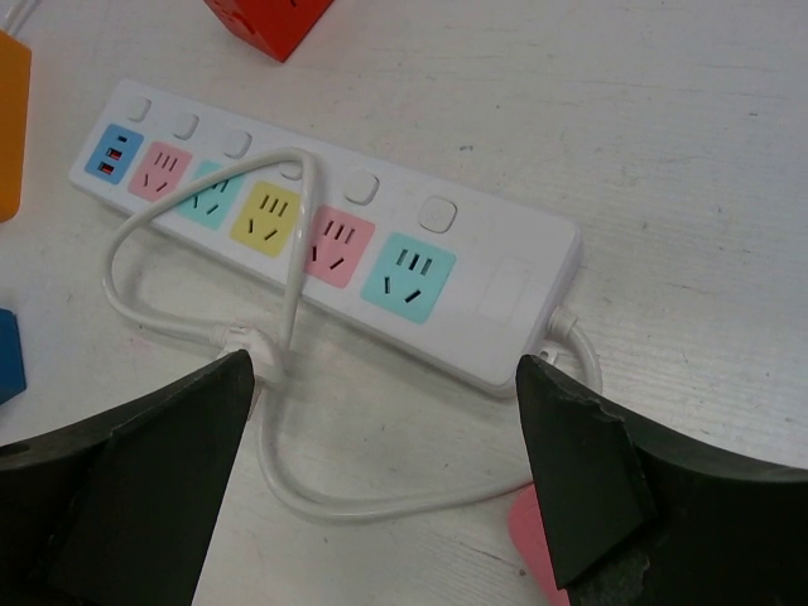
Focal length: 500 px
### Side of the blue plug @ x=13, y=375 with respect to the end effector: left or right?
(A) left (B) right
(A)

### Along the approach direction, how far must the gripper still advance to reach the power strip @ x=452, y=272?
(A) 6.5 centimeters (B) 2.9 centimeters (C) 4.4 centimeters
(A)

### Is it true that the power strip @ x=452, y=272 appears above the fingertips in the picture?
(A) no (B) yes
(B)

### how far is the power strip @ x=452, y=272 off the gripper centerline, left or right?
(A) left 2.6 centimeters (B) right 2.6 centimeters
(B)

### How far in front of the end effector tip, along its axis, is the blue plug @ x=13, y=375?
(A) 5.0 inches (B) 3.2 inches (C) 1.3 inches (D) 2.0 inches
(B)

